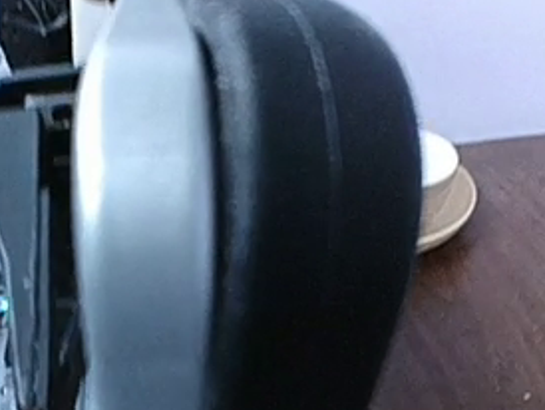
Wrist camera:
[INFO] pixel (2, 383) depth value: 46.9cm
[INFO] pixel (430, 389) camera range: 44.2cm
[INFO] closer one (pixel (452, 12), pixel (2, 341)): pixel (2, 341)
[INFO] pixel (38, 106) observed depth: 16.2cm
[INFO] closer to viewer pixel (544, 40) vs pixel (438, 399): pixel (438, 399)
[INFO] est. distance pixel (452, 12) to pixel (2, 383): 60.6cm
